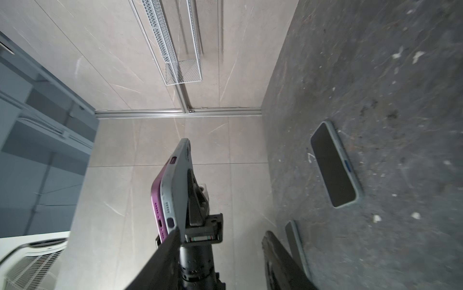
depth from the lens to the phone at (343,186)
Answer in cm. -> 28.1 cm
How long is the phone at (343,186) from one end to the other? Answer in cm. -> 14.6 cm
